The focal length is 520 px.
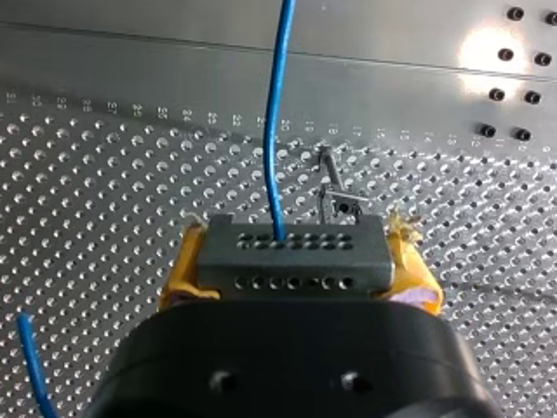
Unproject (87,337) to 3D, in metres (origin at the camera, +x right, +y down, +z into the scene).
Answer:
(-0.182, 0.123, 0.505)

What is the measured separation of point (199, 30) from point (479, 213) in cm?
28.2

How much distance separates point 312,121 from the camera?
0.428 m

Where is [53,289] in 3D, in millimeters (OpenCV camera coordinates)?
(-207, 75, 487)

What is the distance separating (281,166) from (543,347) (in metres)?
0.317

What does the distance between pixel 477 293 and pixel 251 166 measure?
24.3 centimetres

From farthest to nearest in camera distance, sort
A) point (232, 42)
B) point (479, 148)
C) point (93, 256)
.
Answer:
point (93, 256) > point (479, 148) > point (232, 42)

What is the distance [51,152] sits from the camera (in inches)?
17.33

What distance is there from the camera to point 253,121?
16.89 inches

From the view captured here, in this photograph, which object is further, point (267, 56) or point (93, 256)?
point (93, 256)

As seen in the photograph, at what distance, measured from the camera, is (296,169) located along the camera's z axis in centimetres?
44.4

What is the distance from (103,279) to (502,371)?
39.9cm

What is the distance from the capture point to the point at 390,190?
0.450m

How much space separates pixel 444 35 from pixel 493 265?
0.211m

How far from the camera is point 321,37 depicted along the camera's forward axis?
15.94 inches

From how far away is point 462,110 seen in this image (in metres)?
0.424

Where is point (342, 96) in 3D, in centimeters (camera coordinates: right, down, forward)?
(5.1, -9.1, 42.1)

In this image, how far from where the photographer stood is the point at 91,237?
1.534ft

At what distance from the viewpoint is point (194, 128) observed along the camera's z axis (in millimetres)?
431

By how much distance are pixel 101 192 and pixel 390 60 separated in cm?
26.5

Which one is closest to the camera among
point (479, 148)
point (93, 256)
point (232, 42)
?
point (232, 42)

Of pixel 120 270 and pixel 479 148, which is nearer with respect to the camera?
pixel 479 148

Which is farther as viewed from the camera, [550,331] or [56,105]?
[550,331]
